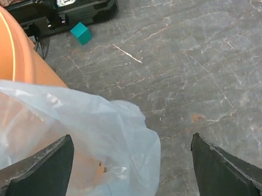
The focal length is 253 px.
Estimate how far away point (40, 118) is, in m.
0.151
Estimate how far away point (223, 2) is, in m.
0.445
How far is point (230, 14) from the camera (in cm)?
43.3
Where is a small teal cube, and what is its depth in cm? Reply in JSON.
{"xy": [80, 32], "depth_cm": 45.3}
